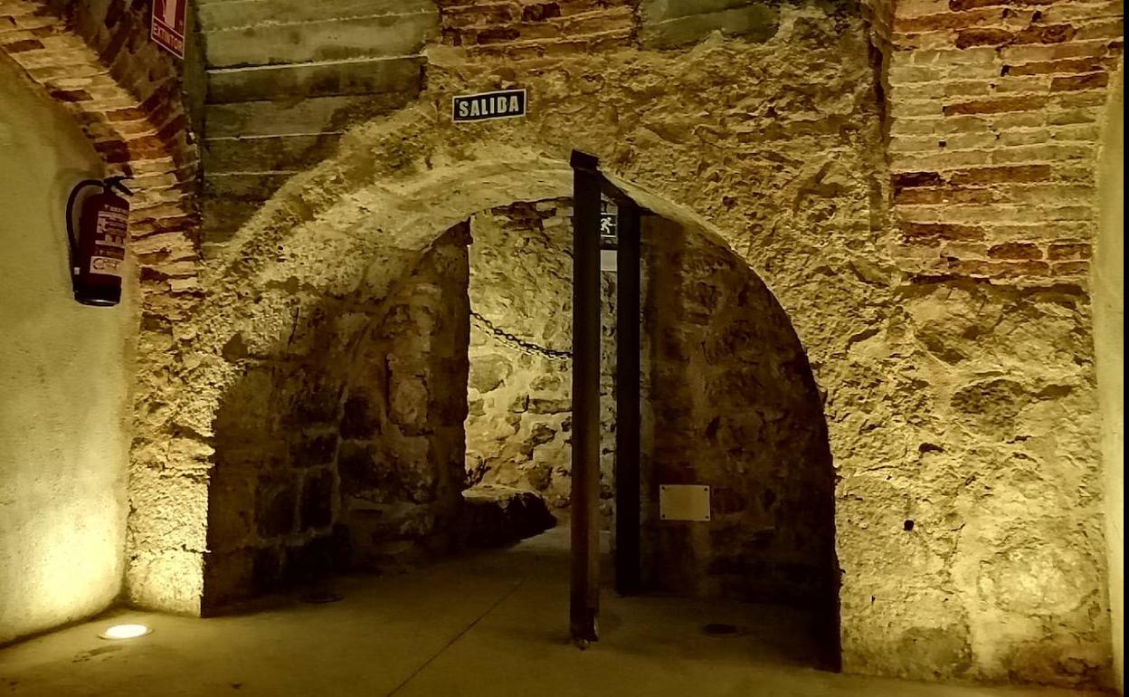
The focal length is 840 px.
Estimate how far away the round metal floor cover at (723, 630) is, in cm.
297.9
